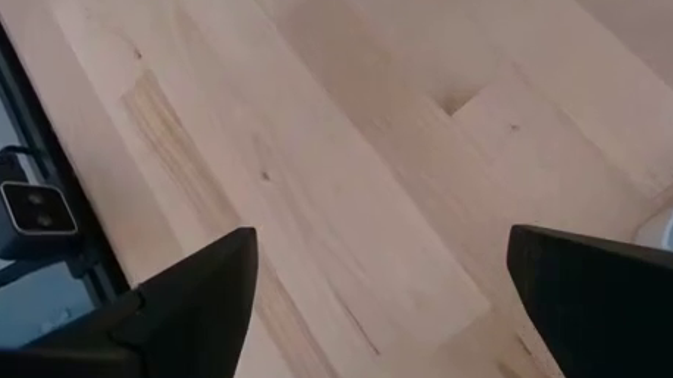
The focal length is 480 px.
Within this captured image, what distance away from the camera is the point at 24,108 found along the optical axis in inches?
15.31

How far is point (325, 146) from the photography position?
0.299 meters

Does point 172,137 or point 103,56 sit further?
point 103,56

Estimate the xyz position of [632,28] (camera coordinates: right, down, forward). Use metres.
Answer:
(0.160, -0.086, 0.249)

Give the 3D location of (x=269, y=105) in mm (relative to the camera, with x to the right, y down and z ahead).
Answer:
(-44, -56, 316)

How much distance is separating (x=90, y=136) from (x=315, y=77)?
0.185m

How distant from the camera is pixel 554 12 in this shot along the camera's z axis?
0.865ft

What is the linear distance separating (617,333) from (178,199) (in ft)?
0.979

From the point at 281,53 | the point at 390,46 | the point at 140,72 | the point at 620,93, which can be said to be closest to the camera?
the point at 620,93

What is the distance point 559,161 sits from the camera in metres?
0.253

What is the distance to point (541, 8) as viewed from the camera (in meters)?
0.266

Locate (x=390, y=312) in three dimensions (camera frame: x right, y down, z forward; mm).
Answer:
(30, 69, 273)

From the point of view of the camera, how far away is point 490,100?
269mm

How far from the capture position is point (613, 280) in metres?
0.073

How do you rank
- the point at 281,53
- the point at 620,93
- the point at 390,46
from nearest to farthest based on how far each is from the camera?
the point at 620,93 < the point at 390,46 < the point at 281,53

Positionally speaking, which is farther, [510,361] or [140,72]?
[140,72]

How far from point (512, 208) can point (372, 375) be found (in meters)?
0.121

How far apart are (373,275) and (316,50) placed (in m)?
0.148

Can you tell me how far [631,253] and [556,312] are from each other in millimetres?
18

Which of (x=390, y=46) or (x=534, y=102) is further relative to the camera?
(x=390, y=46)

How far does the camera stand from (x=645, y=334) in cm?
6.6

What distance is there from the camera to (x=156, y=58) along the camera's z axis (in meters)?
0.352

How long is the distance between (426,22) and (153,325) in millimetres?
266
